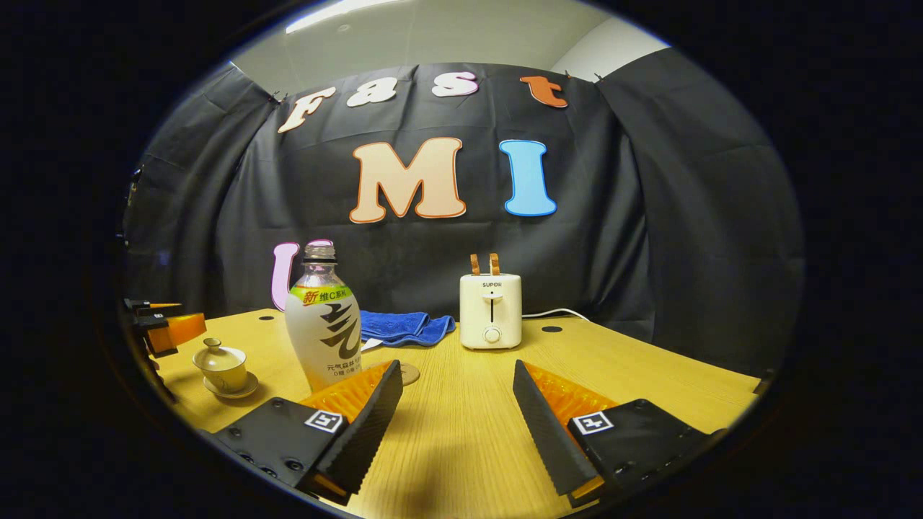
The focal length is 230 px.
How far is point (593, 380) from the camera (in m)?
0.251
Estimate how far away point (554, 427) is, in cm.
6.7
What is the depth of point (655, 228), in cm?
58.4
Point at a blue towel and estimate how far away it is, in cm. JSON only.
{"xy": [399, 329], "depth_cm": 49.8}
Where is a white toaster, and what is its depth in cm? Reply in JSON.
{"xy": [488, 293], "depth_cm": 41.7}
